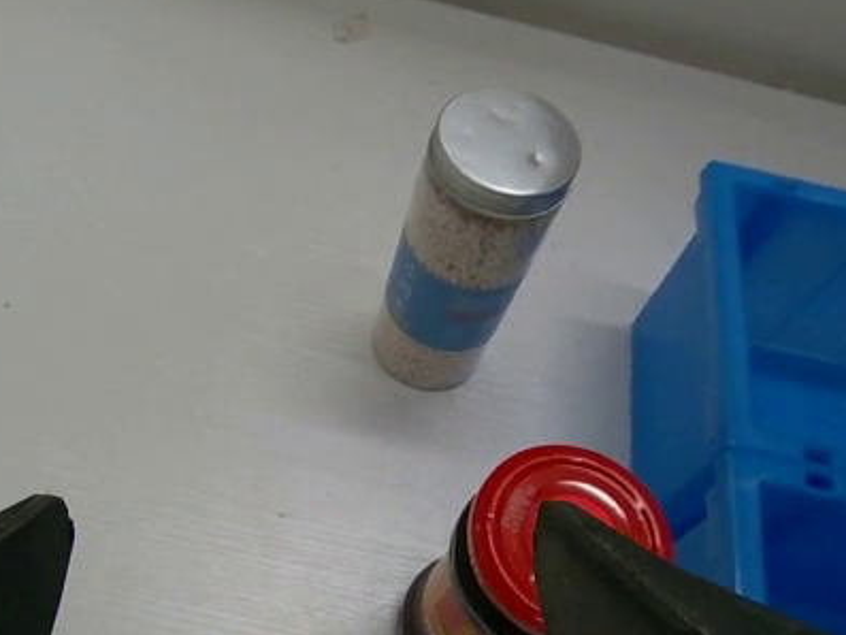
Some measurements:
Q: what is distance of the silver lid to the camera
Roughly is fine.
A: 32 centimeters.
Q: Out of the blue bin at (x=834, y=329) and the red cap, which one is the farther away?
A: The blue bin.
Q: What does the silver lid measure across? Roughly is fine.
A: 6 centimeters.
